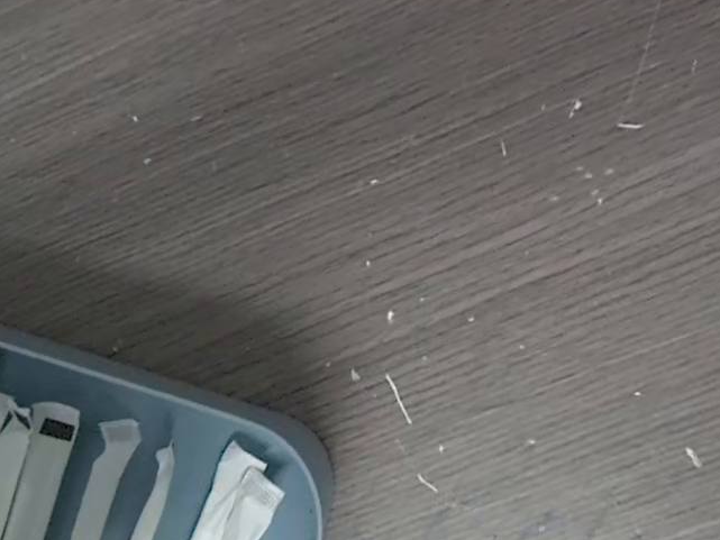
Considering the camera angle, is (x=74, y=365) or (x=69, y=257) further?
(x=69, y=257)

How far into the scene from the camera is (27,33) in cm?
27.8

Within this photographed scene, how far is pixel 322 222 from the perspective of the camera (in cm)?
25.2

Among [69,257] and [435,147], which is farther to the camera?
[69,257]

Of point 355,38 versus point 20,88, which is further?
point 20,88

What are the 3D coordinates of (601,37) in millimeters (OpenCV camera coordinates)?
(77, -69, 226)

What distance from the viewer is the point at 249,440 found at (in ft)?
0.842

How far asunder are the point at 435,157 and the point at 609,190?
56mm

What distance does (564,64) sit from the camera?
0.230 meters

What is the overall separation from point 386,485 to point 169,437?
7.4 cm

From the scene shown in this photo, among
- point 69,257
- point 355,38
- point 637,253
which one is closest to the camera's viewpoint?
point 637,253

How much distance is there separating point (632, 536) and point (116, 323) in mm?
182

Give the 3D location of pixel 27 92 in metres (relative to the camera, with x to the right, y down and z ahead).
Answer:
(-0.114, -0.059, 0.278)

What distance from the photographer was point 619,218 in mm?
227

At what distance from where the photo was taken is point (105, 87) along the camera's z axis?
0.270 meters

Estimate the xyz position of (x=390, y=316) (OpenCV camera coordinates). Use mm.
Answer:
(11, 13, 247)

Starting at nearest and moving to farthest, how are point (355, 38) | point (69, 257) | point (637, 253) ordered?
1. point (637, 253)
2. point (355, 38)
3. point (69, 257)

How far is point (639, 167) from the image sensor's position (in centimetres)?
22.5

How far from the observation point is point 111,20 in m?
0.269

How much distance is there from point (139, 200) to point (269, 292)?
0.054m

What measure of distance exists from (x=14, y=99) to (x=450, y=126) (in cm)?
15.5

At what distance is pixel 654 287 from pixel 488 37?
91mm

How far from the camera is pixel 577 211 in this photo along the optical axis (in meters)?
0.231
